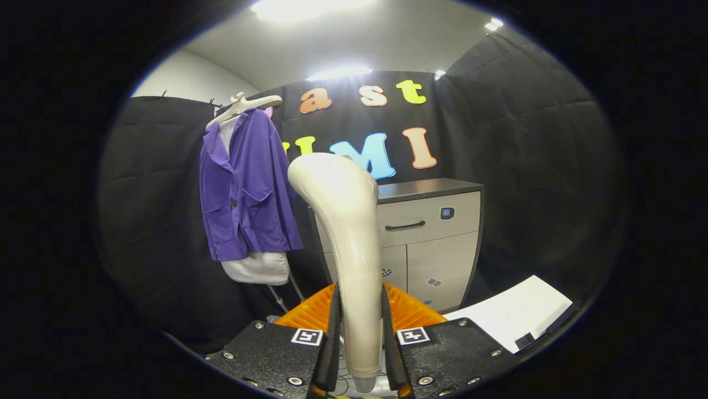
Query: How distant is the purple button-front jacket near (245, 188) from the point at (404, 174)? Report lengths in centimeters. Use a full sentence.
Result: The vector from the point at (404, 174) to the purple button-front jacket near (245, 188) has a length of 81.1 centimeters.
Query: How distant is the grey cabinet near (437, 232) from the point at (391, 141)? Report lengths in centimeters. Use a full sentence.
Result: The vector from the point at (391, 141) to the grey cabinet near (437, 232) has a length of 72.6 centimeters.
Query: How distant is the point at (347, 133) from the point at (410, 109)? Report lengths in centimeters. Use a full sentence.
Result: The vector from the point at (410, 109) to the point at (347, 133) has a length of 44.4 centimeters.
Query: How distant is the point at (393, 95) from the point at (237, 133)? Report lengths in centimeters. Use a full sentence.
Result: The vector from the point at (237, 133) to the point at (393, 95) has a length of 97.7 centimeters.
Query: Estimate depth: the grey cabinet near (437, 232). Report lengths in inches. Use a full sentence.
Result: From the lens, the grey cabinet near (437, 232) is about 18.9 inches away.
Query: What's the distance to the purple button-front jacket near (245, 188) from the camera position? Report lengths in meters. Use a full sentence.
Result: The purple button-front jacket near (245, 188) is at a depth of 0.482 meters.
